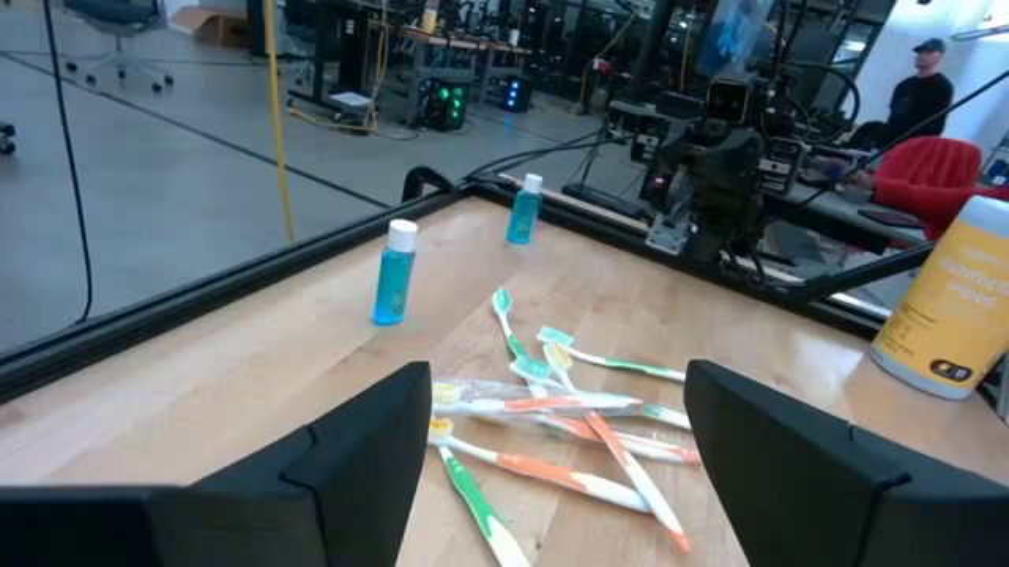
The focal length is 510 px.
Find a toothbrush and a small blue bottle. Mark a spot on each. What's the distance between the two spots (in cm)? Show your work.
Toothbrush: pixel (587, 482), depth ≈ 32.8 cm
Small blue bottle: pixel (401, 244), depth ≈ 41.4 cm
Gap across the image ≈ 21.2 cm
Depth gap = 41.4 - 32.8 = 8.6 cm
Straight-line distance = √(gap across the image² + depth gap²) = √(21.2² + 8.6²) = 22.9 cm
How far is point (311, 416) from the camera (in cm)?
33.3
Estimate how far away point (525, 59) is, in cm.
524.7
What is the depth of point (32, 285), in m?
1.666
